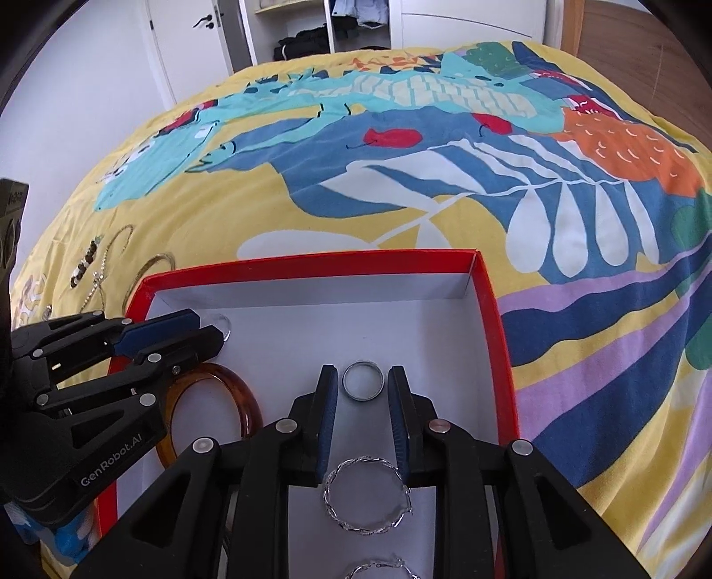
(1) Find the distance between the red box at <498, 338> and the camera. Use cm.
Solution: Roughly 10.0 centimetres from the viewpoint.
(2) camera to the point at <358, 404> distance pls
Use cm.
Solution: Somewhere near 12.6 centimetres.
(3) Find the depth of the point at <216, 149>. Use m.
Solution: 0.293 metres or so.
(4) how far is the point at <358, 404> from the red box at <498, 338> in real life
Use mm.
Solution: approx 71 millimetres
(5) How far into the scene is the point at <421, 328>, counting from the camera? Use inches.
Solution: Roughly 5.5 inches.
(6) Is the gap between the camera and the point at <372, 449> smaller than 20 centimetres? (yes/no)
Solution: yes
